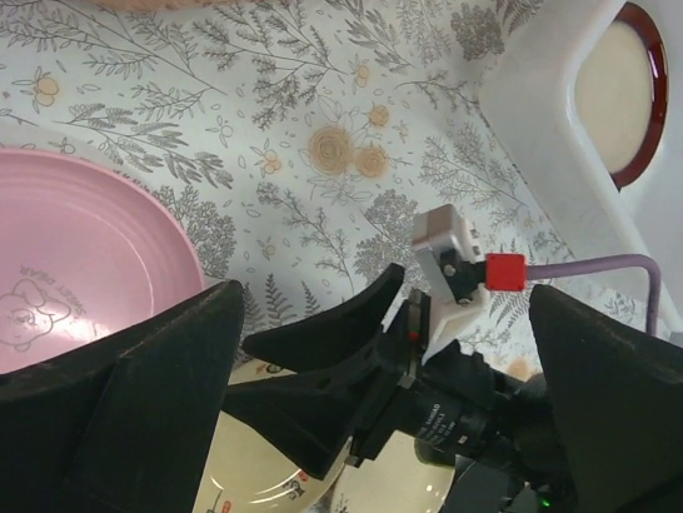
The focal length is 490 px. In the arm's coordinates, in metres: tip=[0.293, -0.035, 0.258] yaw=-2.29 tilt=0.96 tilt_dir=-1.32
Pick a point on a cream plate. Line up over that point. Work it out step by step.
Cream plate: pixel (395, 492)
Going straight down, the gripper lands at: (182, 225)
Error right in the image: about 0.197 m
Error up in the image: about -0.289 m
Image right, in the arm's axes = (cos(yaw), sin(yaw)) = (cos(-2.29), sin(-2.29)) = (-0.659, -0.752)
Image up, in the arm's axes = (-sin(yaw), cos(yaw)) = (0.752, -0.659)
Move = error right * image right + error up * image up = 0.197 * (-0.659, -0.752) + (-0.289) * (0.752, -0.659) = (-0.347, 0.042) m
Goal = tip + move = (0.293, -0.035) + (-0.347, 0.042) = (-0.054, 0.007) m
Distance to move = sqrt((-0.347)^2 + 0.042^2) = 0.350 m
Lined up already (within 0.02 m)? 0.350 >= 0.02, so no
